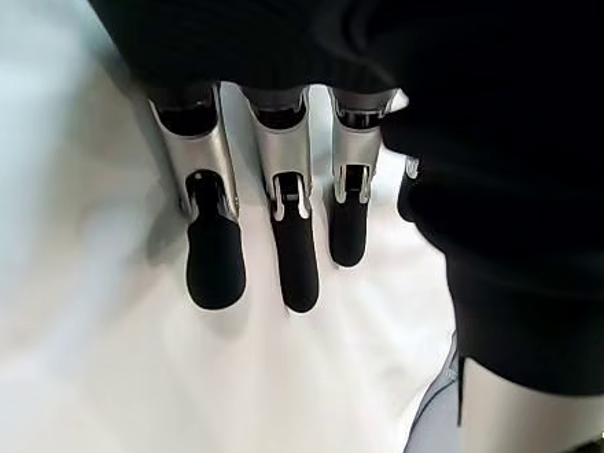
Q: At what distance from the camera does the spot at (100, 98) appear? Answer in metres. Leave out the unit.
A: 0.117
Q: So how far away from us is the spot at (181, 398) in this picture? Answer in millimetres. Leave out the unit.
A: 133
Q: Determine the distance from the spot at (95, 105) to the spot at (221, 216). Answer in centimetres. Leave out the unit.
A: 3.9
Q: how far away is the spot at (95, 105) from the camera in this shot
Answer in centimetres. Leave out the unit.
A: 11.6
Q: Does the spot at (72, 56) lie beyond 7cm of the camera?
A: yes
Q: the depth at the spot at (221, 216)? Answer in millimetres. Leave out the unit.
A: 125
